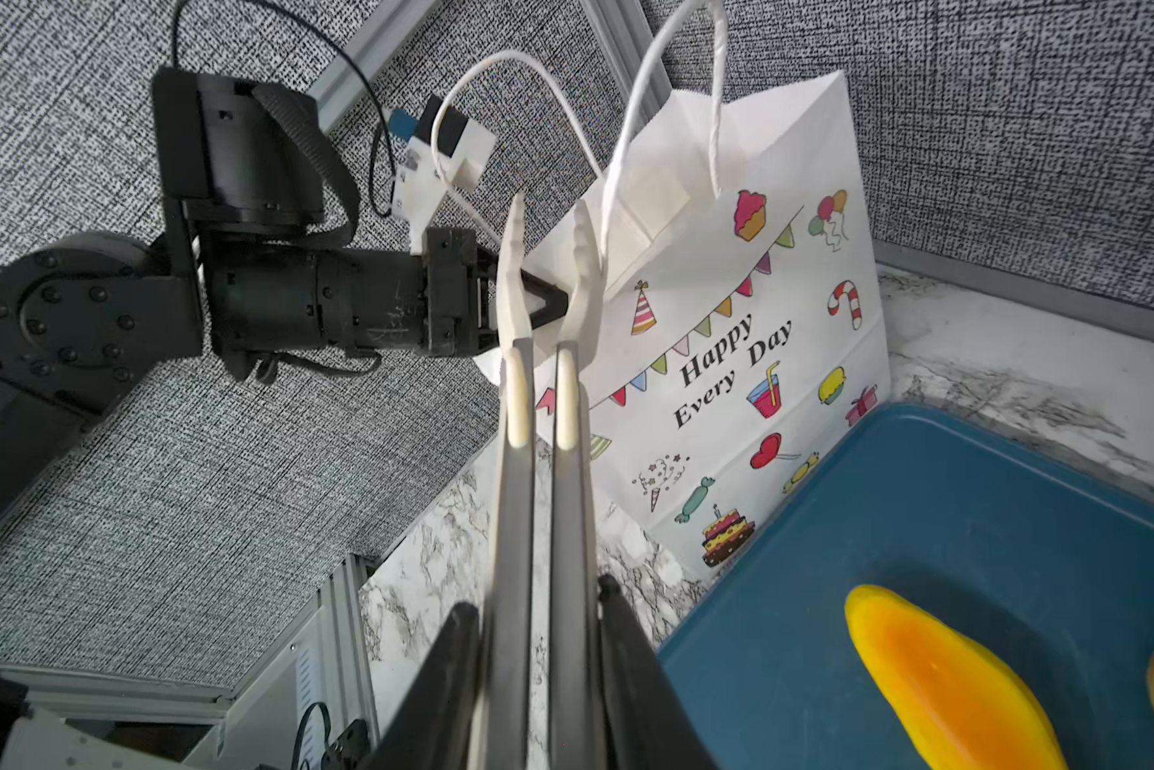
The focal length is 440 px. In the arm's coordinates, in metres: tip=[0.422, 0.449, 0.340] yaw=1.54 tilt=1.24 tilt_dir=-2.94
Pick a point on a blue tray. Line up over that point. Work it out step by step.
Blue tray: pixel (1036, 559)
Going straight down, the gripper lands at: (538, 630)
Offset right in the image ~ 0.165 m
Offset up in the image ~ 0.078 m
Image right, in the arm's axes = (cos(yaw), sin(yaw)) = (cos(1.54), sin(1.54)) = (0.031, 1.000)
Image up, in the arm's axes = (-sin(yaw), cos(yaw)) = (-1.000, 0.031)
Move = offset right * image right + offset up * image up = 0.165 * (0.031, 1.000) + 0.078 * (-1.000, 0.031) = (-0.073, 0.167) m
Goal = tip + move = (0.422, 0.449) + (-0.073, 0.167) = (0.349, 0.616) m
Length of the move = sqrt((-0.073)**2 + 0.167**2) = 0.182 m
Lined up to begin with (within 0.02 m)? 0.182 >= 0.02, so no
